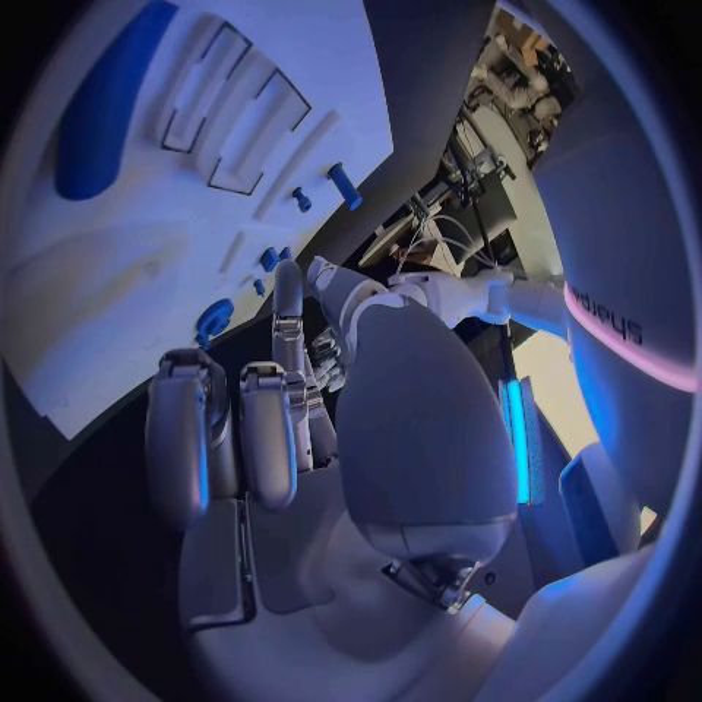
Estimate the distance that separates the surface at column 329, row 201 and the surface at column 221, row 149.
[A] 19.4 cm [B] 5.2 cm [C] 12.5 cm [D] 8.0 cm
A

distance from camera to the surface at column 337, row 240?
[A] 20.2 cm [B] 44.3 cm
B

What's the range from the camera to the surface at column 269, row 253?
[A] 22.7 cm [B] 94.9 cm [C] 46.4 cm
A

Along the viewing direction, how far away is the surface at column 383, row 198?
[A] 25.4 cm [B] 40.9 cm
B

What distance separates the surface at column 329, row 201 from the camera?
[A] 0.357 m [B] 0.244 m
B

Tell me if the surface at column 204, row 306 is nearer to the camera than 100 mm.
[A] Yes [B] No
B

